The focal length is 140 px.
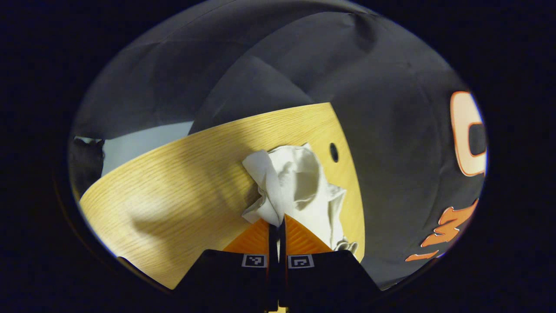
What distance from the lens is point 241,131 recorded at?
0.571 ft

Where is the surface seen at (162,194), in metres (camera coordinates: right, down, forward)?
(-0.109, 0.038, 0.094)

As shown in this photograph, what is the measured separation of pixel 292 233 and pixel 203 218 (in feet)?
0.296

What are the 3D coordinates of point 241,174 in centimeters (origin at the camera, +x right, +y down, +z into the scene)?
(-4.3, 2.1, 16.2)

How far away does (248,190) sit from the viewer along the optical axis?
16.3 centimetres

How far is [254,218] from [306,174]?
4.40 inches

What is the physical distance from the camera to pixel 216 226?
124mm

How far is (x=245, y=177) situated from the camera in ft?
0.540

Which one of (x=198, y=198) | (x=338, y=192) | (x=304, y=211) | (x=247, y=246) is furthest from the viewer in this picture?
(x=338, y=192)

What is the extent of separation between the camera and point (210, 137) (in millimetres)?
143

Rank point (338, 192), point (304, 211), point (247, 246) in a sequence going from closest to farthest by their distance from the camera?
point (247, 246) < point (304, 211) < point (338, 192)

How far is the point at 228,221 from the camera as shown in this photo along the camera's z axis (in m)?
0.135

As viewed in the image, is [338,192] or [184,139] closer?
[184,139]

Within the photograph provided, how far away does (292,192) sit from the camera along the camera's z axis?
0.186 m

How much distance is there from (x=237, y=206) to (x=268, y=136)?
12.2 cm

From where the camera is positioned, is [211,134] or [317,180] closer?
[211,134]

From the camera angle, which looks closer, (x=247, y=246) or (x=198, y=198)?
(x=247, y=246)

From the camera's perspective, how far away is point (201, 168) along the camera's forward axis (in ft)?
0.426

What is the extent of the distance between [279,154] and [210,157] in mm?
99

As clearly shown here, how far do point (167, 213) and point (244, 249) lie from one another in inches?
3.32

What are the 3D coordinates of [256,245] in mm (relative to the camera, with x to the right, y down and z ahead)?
(-15, 71, 82)

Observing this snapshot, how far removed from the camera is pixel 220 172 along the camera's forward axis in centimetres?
14.4

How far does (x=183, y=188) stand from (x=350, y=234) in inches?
20.12
